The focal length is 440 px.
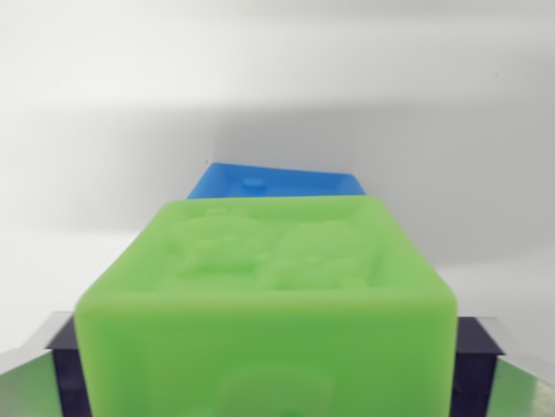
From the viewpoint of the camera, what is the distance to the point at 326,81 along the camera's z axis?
151 mm

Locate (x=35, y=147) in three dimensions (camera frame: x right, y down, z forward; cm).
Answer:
(-9.0, -2.3, 15.9)

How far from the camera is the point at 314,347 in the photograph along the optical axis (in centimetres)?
6.8

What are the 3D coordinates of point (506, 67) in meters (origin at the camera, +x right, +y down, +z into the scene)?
(0.075, -0.048, 0.149)

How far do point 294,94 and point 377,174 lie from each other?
0.136 ft

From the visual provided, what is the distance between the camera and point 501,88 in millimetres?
151

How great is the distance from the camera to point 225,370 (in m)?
0.068

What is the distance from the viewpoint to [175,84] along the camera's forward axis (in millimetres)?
152

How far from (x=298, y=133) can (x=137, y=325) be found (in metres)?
0.105

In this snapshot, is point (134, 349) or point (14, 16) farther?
point (14, 16)

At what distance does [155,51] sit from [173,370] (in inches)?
4.54

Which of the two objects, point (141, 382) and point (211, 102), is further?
point (211, 102)

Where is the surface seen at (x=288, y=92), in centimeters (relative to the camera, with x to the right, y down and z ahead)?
(0.1, -4.1, 15.2)

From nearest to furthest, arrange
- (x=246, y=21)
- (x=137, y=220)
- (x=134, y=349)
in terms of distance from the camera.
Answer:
(x=134, y=349), (x=246, y=21), (x=137, y=220)

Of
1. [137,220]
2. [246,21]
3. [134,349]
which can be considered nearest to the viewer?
[134,349]

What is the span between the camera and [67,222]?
0.167m

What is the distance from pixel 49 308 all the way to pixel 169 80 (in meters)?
0.104

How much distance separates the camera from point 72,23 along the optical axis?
147 mm

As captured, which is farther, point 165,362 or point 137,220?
point 137,220

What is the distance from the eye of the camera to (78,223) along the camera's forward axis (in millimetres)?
167

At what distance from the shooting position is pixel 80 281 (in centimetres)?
17.4

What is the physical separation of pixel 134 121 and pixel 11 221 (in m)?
0.062
